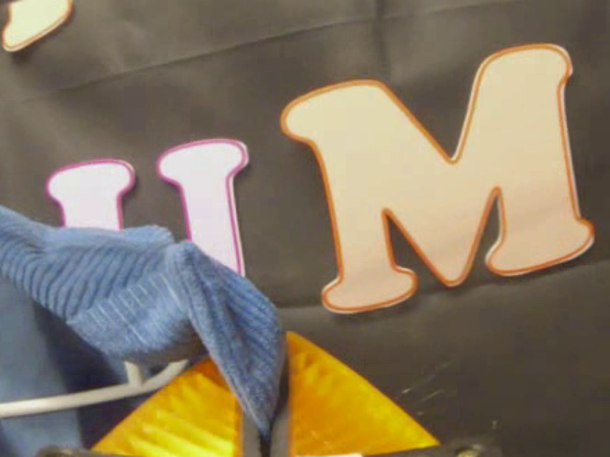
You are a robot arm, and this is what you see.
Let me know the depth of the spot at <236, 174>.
53.2 centimeters

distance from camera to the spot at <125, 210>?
56.3 centimeters

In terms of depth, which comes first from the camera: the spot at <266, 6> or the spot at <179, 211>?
the spot at <266, 6>

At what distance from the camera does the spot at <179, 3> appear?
50.0 centimeters

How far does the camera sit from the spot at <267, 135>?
51.6 centimeters

